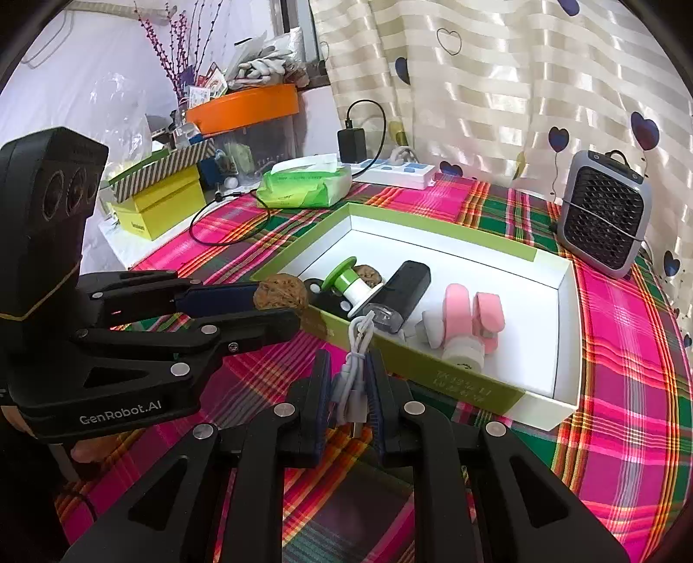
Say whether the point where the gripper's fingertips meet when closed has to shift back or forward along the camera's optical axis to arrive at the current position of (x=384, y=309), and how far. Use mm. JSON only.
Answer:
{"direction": "forward", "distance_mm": 52}

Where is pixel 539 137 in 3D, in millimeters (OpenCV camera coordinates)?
(311, -245, 289)

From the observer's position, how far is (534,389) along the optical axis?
0.447ft

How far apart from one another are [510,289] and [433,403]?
13.2 cm

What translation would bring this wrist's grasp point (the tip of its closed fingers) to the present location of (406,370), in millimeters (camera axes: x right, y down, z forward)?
(36, 12, 26)

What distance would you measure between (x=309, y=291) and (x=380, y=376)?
10.9 cm

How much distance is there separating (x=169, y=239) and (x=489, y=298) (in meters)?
0.465

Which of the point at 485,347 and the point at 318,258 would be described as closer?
the point at 485,347

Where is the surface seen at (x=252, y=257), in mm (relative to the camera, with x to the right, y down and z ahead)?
(-107, -38, 295)

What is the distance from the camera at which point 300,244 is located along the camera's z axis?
0.241 meters

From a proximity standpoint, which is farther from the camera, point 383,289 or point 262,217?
point 262,217

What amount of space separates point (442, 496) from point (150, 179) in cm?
52.4

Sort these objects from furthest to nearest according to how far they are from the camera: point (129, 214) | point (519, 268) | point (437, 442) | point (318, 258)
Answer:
point (129, 214) > point (318, 258) > point (519, 268) > point (437, 442)

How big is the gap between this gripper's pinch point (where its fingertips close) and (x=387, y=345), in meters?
0.030

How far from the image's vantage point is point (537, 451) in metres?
0.105

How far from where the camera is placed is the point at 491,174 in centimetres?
40.7

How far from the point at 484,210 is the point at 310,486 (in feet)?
1.226

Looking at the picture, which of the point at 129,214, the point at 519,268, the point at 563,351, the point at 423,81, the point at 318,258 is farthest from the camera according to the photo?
the point at 129,214

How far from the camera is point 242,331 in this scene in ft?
0.365

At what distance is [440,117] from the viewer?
1.236 ft

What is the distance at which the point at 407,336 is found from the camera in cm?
18.4

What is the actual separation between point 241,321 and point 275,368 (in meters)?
0.076

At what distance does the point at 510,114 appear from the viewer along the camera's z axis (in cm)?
30.7

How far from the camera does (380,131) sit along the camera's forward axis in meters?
0.463

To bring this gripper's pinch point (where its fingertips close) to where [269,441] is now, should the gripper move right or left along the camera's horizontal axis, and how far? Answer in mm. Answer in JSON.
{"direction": "left", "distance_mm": 22}

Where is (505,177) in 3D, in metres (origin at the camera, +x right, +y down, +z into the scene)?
(0.295, -0.207, 0.393)

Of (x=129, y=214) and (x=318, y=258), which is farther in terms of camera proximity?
(x=129, y=214)
